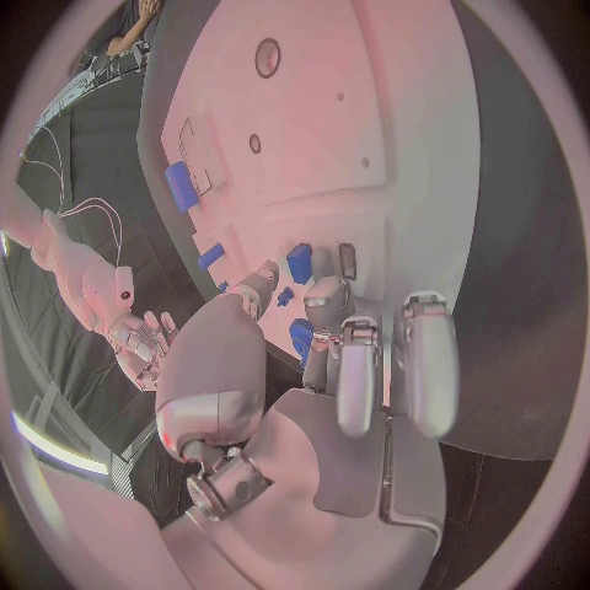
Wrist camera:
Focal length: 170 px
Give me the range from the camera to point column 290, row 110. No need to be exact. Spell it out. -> Eight centimetres
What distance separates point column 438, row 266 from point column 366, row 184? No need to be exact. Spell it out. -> Six centimetres
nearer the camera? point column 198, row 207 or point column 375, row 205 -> Point column 375, row 205
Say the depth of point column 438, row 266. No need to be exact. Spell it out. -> Eight centimetres
